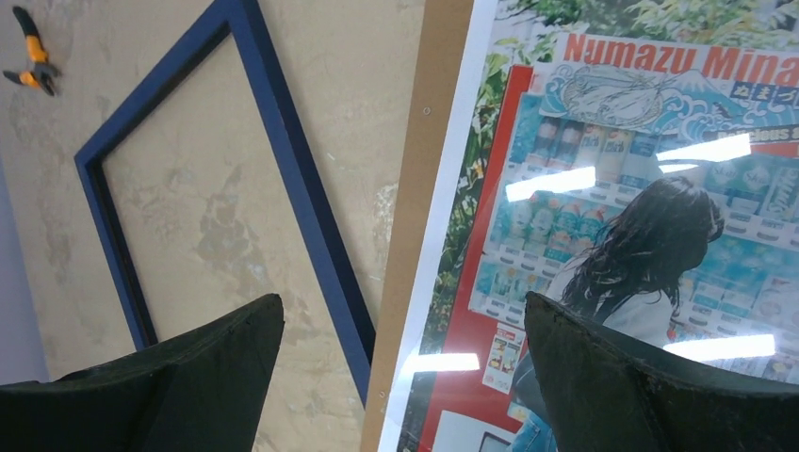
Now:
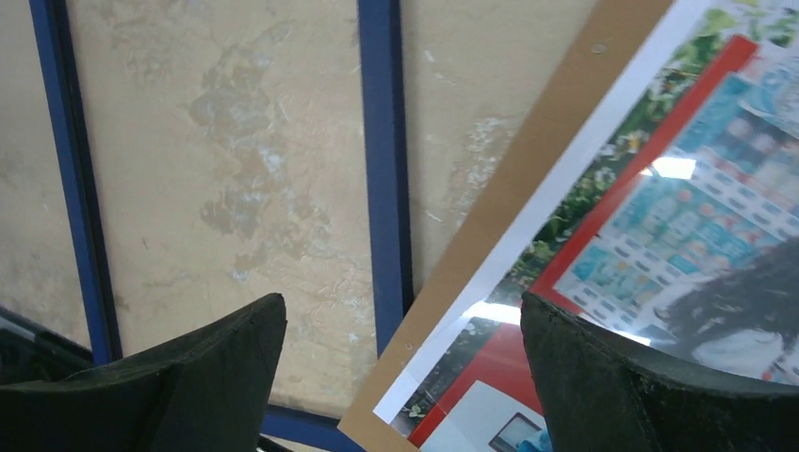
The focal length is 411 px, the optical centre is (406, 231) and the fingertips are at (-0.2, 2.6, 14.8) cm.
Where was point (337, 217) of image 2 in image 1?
[310, 300]
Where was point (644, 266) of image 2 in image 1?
[528, 267]
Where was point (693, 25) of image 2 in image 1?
[483, 70]
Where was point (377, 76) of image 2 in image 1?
[296, 185]
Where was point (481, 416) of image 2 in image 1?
[457, 442]
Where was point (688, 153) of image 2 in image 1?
[520, 164]
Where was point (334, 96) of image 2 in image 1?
[281, 208]
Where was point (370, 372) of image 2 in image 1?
[363, 427]
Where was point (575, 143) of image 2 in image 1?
[437, 184]
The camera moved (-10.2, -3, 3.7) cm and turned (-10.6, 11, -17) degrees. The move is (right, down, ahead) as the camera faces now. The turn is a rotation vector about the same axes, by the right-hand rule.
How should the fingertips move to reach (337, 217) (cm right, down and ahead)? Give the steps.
In image 1: (310, 300)
Lens distortion: small
Without the rotation = (310, 300) rotated by (10.6, -11, 17) degrees = (218, 181)
Shift in x = 218 - 337 = -119 px
Pixels from centre = 218 - 406 = -188 px
Depth = (focal length * move right - pixels from centre * move ahead) / shift = (411 * (-10.2) - (-188) * 3.7) / (-119) = (-4192.2 - (-695.6)) / (-119) = -3496.6 / (-119) = 29.4 cm
Right of the camera = (x - centre x) * depth / focal length = (337 - 406) * 29.4 / 411 = -4.9 cm
Down from the camera = (y - centre y) * depth / focal length = (217 - 231) * 29.4 / 411 = -1.0 cm
From the fingertips = (right, down, depth) - fingertips = (-4.9, -1.0, 29.4) - (-0.2, 2.6, 14.8) = (-4.7, -3.6, 14.6) cm
Between the fingers? no
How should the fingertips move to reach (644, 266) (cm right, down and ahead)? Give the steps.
In image 1: (528, 267)
Lens distortion: small
Without the rotation = (528, 267) rotated by (10.6, -11, 17) degrees = (442, 213)
Shift in x = 442 - 644 = -202 px
Pixels from centre = 442 - 406 = 36 px
Depth = (focal length * move right - pixels from centre * move ahead) / shift = (411 * (-10.2) - 36 * 3.7) / (-202) = (-4192.2 - 133.2) / (-202) = -4325.4 / (-202) = 21.4 cm
Right of the camera = (x - centre x) * depth / focal length = (644 - 406) * 21.4 / 411 = 12.4 cm
Down from the camera = (y - centre y) * depth / focal length = (266 - 231) * 21.4 / 411 = 1.8 cm
From the fingertips = (right, down, depth) - fingertips = (12.4, 1.8, 21.4) - (-0.2, 2.6, 14.8) = (12.6, -0.8, 6.6) cm
Between the fingers? no
